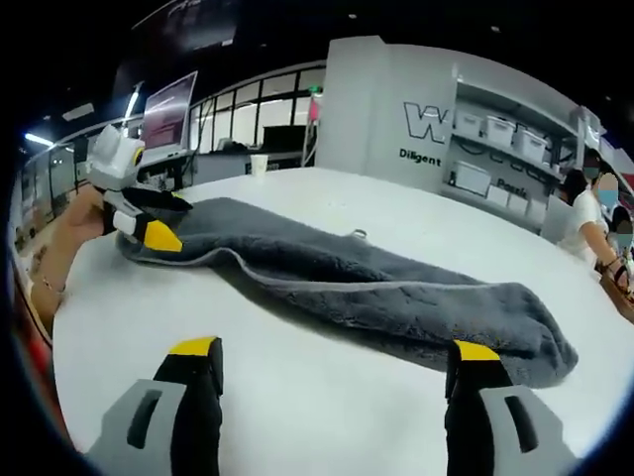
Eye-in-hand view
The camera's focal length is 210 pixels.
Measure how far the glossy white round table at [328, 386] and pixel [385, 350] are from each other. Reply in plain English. Roughly 0.058 metres in a straight line.
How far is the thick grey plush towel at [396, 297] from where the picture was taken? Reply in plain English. 0.169 metres from the camera.
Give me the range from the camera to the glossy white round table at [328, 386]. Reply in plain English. Maybe 0.124 metres.
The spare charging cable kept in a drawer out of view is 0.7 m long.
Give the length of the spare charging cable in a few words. 0.7 m long
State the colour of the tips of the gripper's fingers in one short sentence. The tips of the gripper's fingers are yellow.
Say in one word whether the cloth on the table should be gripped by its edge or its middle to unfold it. Edge
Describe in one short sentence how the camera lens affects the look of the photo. The wide-angle lens bends straight lines and darkens the corners.
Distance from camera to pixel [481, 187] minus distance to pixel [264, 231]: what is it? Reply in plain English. Around 1.358 metres deeper.
